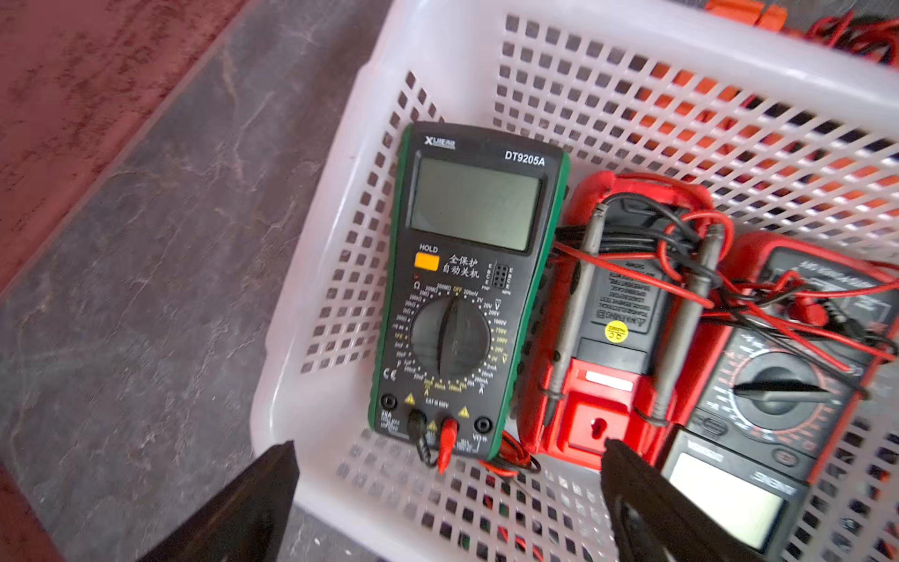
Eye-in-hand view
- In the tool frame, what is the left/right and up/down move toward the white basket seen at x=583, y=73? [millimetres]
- It's 72 millimetres right and 103 millimetres up in the gripper's frame.
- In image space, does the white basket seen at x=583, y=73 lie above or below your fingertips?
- The white basket seen at x=583, y=73 appears above the fingertips in the picture.
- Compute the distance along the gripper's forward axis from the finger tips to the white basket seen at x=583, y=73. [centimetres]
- About 13.0 centimetres, forward only.
